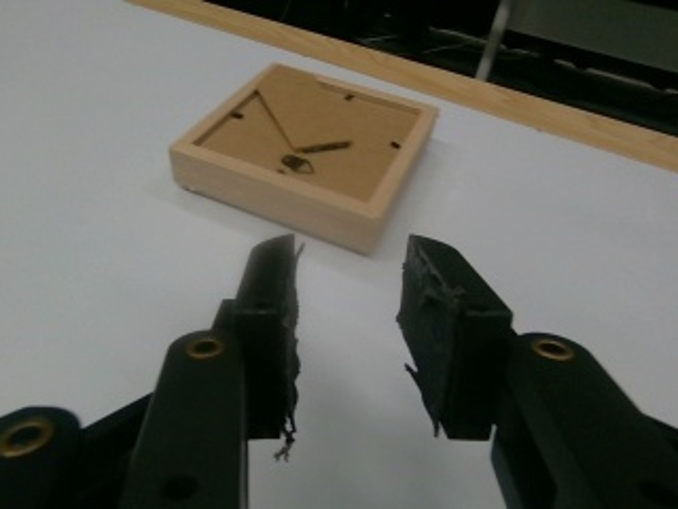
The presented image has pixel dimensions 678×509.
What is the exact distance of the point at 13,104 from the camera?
1.007ft

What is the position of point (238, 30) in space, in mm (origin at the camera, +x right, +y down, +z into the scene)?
(-105, -232, 469)

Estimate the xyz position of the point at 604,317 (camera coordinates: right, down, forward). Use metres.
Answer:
(0.130, 0.031, 0.236)

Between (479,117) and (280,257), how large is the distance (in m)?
0.31

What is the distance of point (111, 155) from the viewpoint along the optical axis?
0.28 meters

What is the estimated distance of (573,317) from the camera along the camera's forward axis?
233mm

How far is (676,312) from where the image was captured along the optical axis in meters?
0.24

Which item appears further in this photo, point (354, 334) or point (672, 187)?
point (672, 187)

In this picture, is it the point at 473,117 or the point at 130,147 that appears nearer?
the point at 130,147

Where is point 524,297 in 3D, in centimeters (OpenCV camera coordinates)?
(9.2, 2.2, 23.8)

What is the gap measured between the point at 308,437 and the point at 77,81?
0.32 m

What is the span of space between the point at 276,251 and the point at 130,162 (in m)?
0.22

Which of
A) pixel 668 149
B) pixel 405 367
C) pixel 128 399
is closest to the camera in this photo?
pixel 128 399

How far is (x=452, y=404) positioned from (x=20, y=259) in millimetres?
224

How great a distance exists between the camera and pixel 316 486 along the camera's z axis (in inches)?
6.44

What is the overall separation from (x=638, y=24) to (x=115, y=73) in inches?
62.38

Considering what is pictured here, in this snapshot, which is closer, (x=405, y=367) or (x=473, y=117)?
(x=405, y=367)

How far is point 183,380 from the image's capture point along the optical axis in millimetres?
62

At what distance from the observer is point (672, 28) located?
1.40m

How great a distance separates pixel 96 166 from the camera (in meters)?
0.27

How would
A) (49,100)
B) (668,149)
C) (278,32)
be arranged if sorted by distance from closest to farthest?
(49,100)
(668,149)
(278,32)

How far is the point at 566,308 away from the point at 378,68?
29.9 cm

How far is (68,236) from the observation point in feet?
0.75
